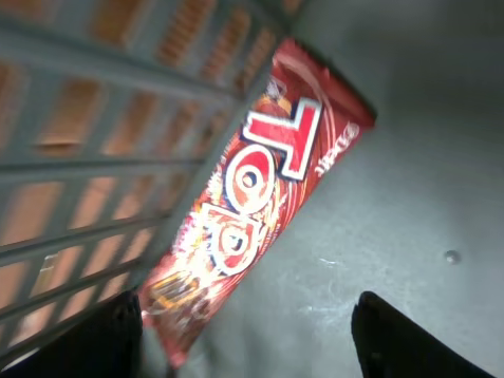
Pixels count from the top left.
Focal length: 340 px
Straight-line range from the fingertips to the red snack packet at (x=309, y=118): 3.4in.
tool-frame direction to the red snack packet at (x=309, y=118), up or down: Up.
